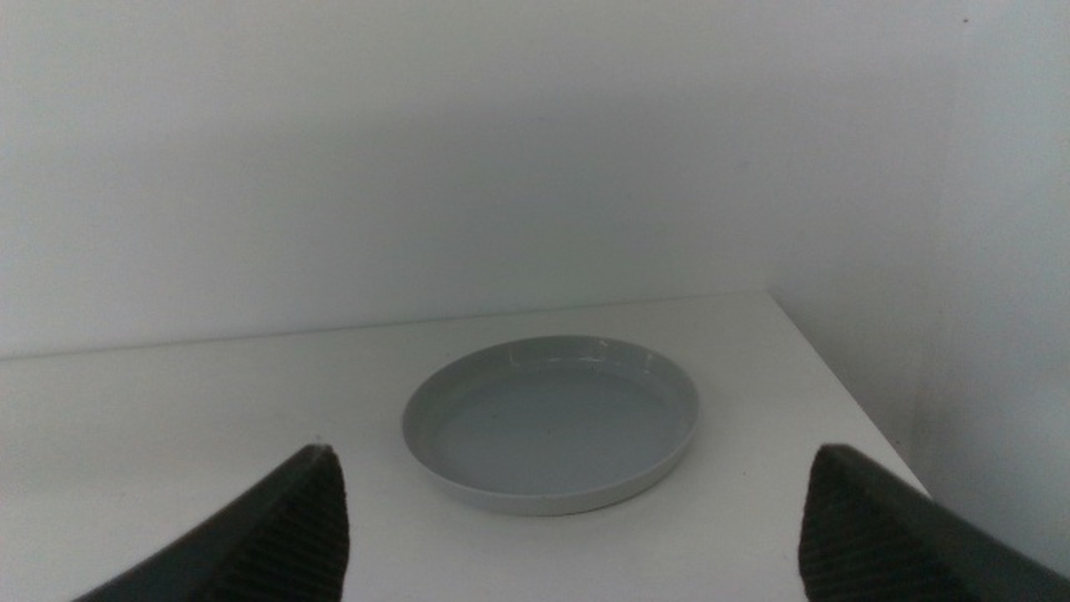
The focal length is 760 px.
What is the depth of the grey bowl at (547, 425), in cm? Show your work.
Physical size: about 17.9 cm
Opposite edges: (403, 425), (694, 425)
Apparent size = 694 - 403 = 291 px
Distance from the camera = focal length * physical size / apparent size = 760 * 17.9 / 291 = 46.7 cm
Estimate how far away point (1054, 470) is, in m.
0.512
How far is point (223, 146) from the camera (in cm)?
59.9
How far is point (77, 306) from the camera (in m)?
0.648
